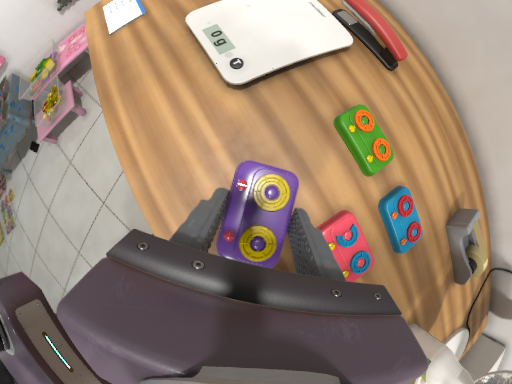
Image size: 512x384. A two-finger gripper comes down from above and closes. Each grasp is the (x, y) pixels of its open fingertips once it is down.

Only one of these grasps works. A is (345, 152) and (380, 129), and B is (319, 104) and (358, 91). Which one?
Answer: A

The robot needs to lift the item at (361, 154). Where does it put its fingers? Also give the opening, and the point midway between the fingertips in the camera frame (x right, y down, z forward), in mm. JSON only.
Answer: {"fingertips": [[341, 154], [382, 126]], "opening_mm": 87, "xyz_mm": [146, -71, 252]}

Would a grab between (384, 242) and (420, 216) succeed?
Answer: Yes

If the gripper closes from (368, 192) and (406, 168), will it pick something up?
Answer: No

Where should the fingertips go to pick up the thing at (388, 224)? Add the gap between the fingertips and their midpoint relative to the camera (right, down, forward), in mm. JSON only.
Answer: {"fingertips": [[378, 228], [420, 214]], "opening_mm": 90, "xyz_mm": [211, 43, 253]}

